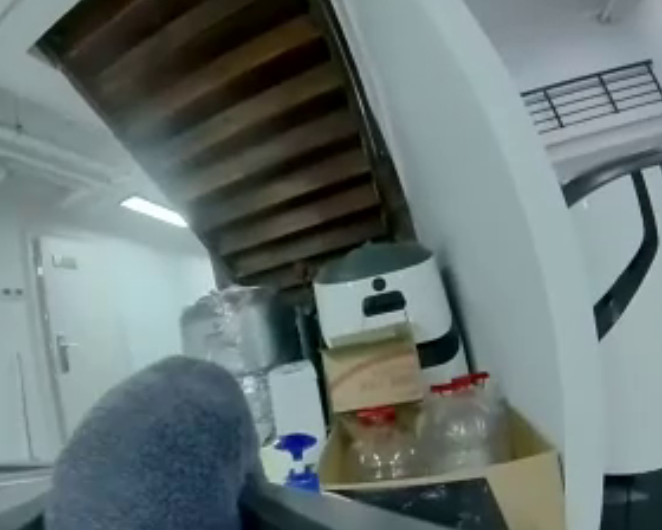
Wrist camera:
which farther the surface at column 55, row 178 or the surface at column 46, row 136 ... The surface at column 55, row 178.
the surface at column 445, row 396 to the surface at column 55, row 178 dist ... 2.9 m.
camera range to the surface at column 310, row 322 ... 2.4 m.
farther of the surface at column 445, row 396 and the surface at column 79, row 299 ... The surface at column 79, row 299.
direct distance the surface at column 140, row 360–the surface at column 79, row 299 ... 0.9 m.
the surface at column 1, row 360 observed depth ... 1.6 m.
